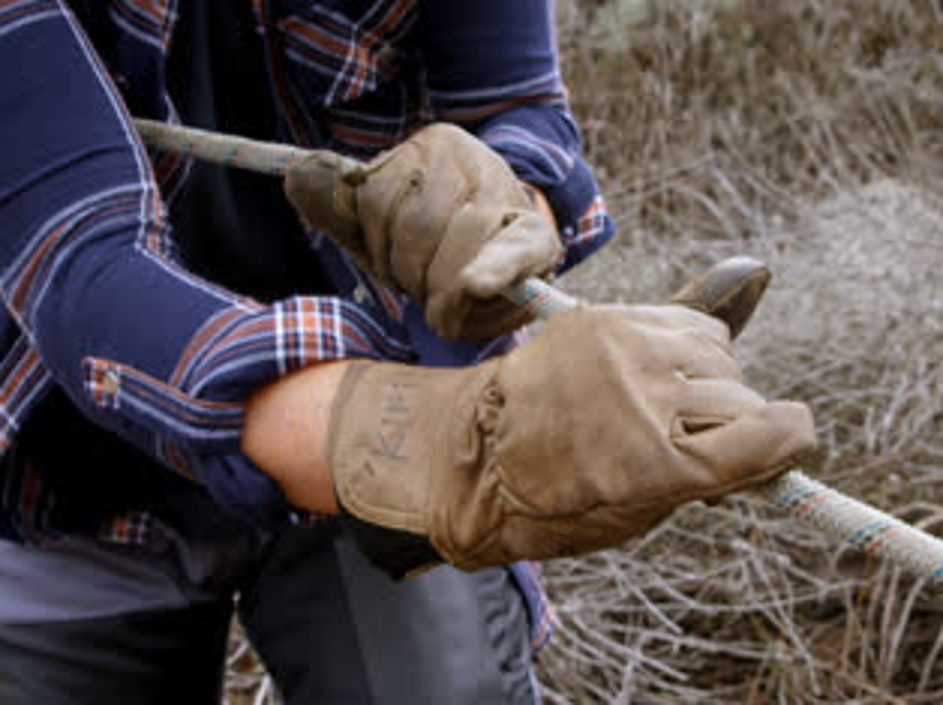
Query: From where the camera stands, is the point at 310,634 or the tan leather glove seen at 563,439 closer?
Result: The tan leather glove seen at 563,439
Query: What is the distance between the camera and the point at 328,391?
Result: 85.0 centimeters
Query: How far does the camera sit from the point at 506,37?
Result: 106.1 centimeters
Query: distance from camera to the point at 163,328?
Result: 85.9 centimeters
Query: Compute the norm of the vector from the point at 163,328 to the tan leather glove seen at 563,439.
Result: 21.4 centimeters
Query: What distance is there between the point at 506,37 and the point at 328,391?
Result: 29.9 centimeters
